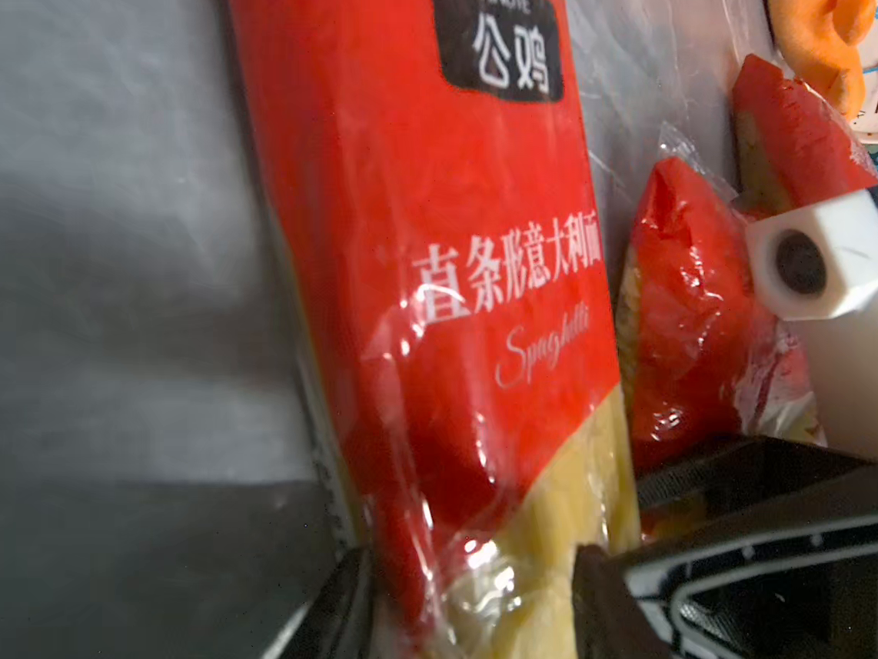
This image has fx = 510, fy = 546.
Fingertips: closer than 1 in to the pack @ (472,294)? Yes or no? No.
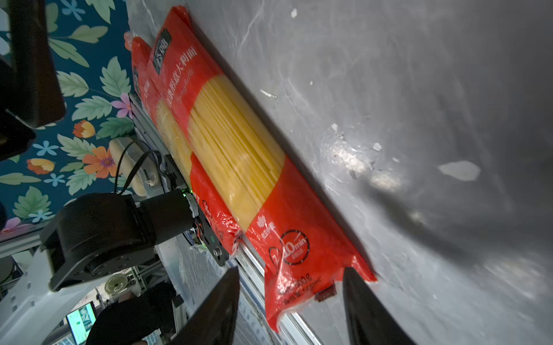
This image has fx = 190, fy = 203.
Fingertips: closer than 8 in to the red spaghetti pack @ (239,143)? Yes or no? Yes.
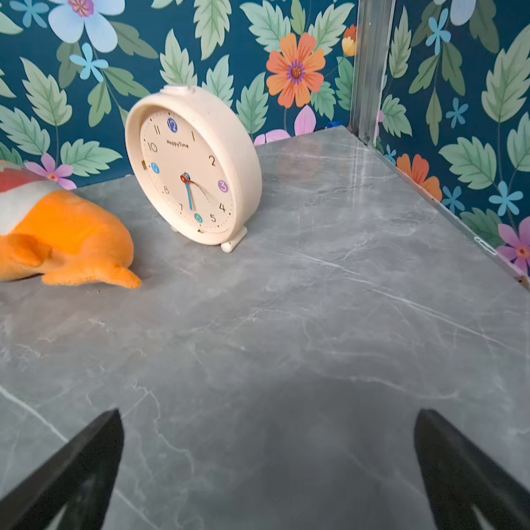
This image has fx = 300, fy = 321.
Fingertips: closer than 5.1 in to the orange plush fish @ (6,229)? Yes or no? No.
